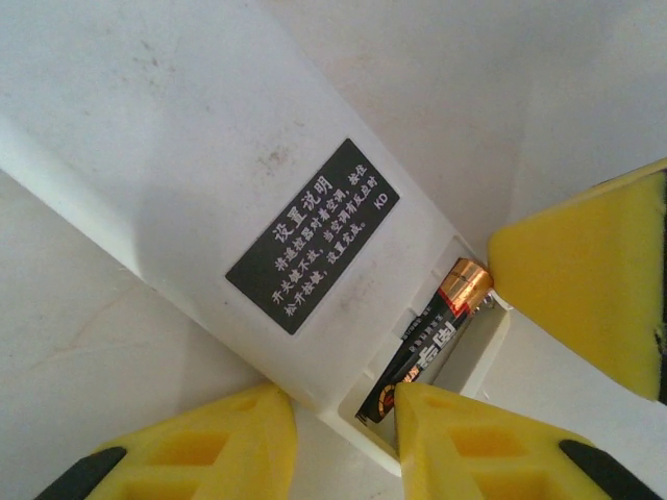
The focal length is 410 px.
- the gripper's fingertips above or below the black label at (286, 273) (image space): Below
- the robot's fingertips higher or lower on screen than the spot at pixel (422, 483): Higher
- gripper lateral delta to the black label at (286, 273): Left by 10mm
